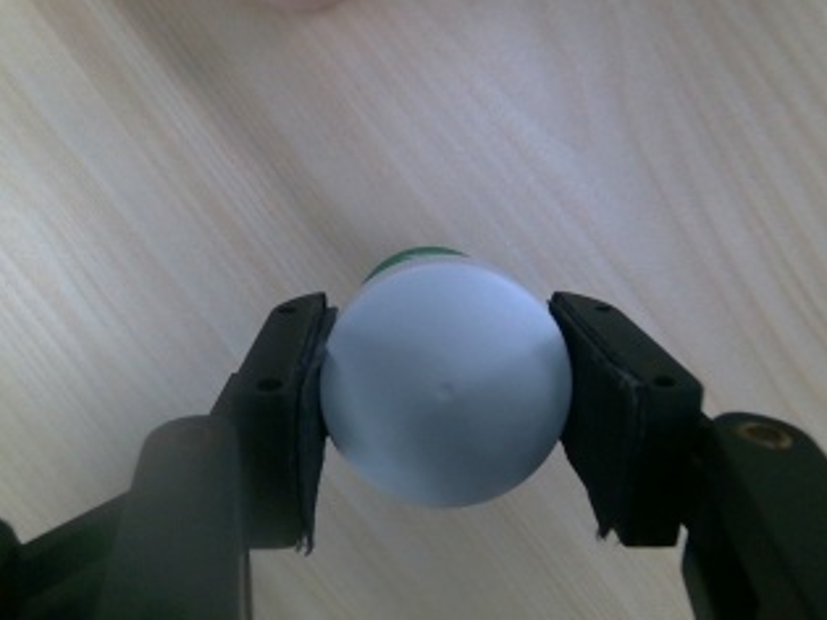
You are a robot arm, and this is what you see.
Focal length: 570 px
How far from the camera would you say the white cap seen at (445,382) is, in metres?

Roughly 0.086 metres

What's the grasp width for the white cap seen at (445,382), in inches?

Roughly 1.5 inches

